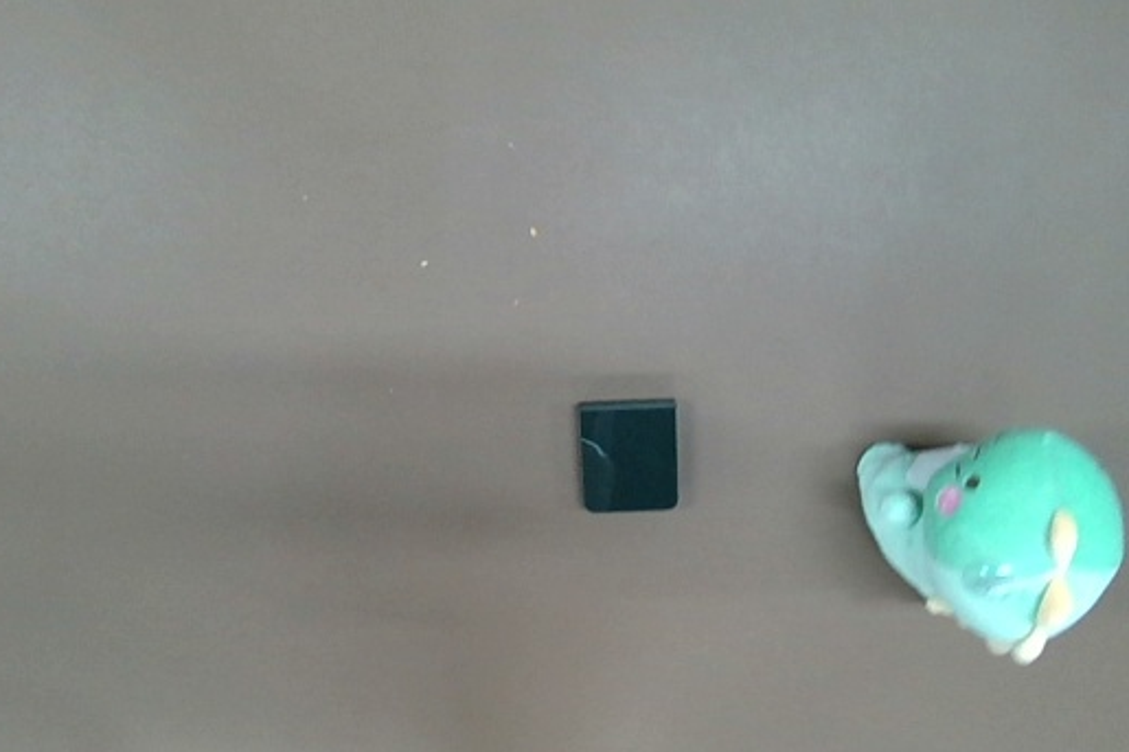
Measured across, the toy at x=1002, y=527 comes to 15.2 centimetres.
